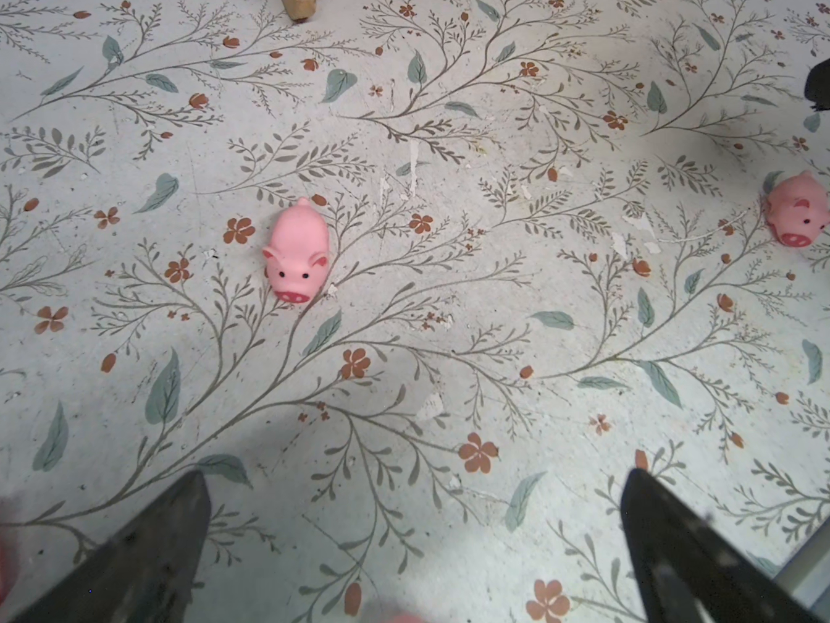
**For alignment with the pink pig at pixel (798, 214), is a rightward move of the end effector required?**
Yep

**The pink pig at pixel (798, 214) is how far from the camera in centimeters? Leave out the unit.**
27.9

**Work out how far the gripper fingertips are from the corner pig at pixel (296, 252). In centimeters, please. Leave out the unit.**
13.8

